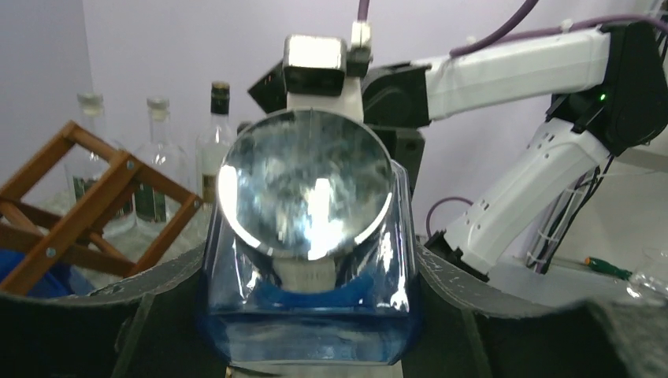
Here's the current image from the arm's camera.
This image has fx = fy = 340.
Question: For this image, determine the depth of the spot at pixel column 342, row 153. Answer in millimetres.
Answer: 90

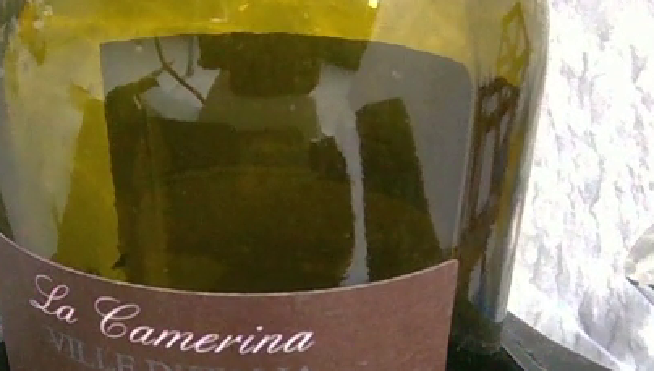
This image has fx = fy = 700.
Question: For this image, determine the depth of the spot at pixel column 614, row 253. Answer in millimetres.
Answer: 305

